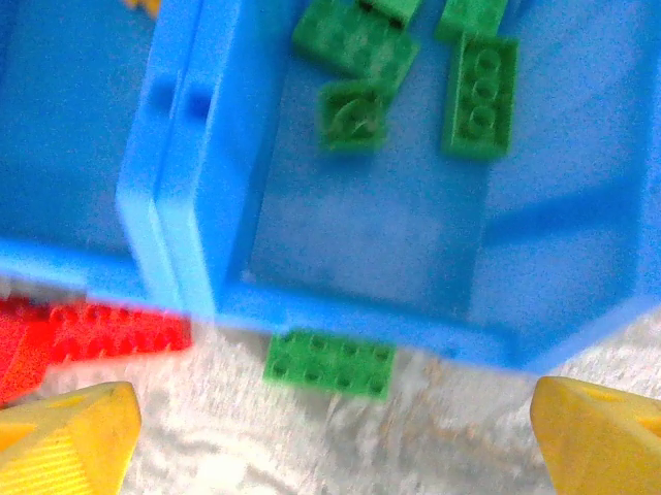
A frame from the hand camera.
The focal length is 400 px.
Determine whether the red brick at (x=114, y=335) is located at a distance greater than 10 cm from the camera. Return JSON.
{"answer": true}
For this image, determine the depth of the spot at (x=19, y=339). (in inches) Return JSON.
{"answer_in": 7.2}
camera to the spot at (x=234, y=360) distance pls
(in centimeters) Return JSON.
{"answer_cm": 21.8}
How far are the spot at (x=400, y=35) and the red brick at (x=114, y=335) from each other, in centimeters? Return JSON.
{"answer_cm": 21.4}
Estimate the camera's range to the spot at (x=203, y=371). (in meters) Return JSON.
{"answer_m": 0.217}
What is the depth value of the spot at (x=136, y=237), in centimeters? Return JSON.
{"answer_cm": 12.4}
